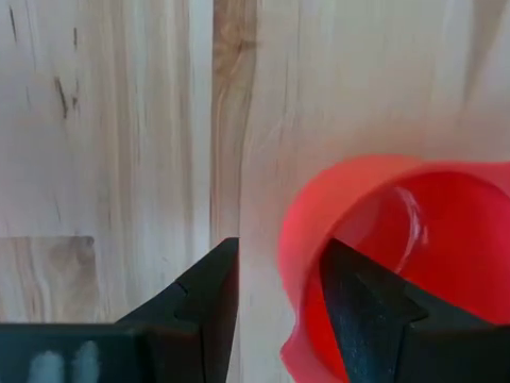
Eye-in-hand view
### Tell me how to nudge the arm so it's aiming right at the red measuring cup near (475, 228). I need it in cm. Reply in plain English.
In the plane normal to the approach direction, the tool must move to align with the red measuring cup near (475, 228) by 7.2 cm right and 0.1 cm up.

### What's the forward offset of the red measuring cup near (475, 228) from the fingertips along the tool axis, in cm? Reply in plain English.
Looking down the gripper's axis, the fingertips are behind the red measuring cup near (475, 228) by 1.7 cm.

